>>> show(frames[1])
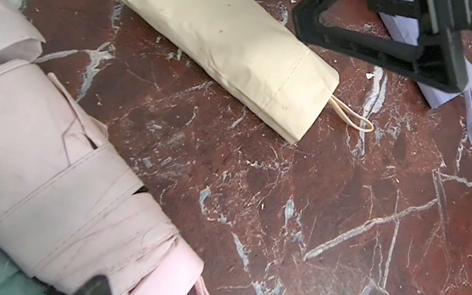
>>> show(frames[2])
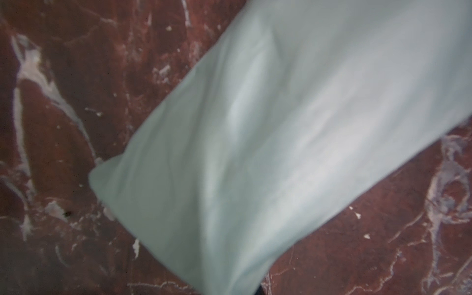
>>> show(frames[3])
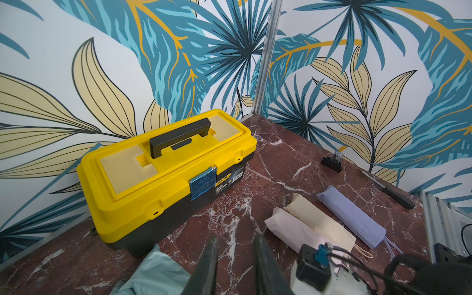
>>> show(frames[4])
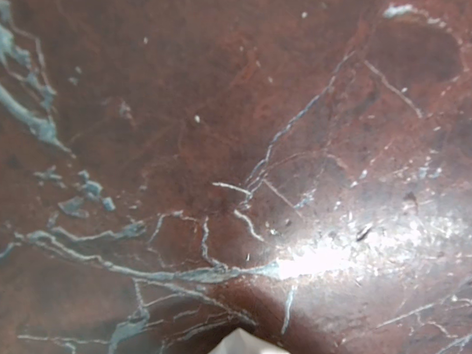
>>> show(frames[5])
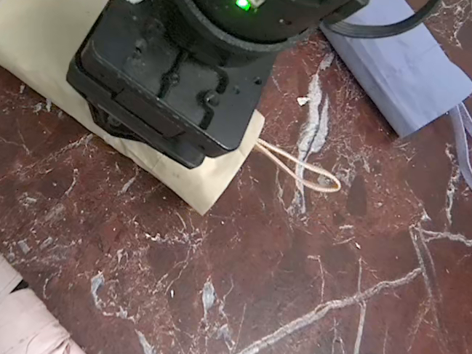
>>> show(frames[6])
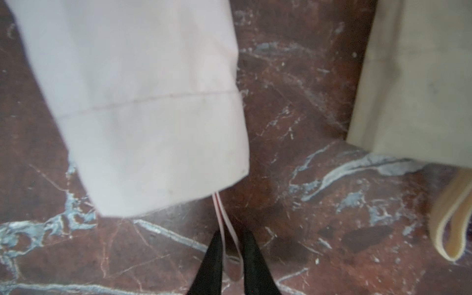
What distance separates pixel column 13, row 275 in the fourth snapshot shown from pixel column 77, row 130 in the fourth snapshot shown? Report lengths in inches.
2.3
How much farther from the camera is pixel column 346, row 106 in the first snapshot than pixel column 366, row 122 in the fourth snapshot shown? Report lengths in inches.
9.5
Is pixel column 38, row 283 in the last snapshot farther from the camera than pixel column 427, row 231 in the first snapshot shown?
nope
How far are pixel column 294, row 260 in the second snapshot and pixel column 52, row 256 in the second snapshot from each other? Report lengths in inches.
6.1
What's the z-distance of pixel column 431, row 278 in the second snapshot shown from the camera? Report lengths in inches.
4.0
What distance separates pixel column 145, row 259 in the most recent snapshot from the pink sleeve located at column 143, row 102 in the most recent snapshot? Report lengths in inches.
3.9
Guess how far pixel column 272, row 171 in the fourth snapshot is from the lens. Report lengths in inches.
3.8
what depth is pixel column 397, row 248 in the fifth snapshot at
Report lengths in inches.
14.3
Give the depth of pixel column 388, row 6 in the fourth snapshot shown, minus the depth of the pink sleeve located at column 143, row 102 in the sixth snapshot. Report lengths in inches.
1.6
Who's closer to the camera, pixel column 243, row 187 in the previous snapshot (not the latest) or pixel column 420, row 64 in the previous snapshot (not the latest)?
pixel column 243, row 187 in the previous snapshot (not the latest)
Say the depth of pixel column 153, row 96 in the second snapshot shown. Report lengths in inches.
3.0
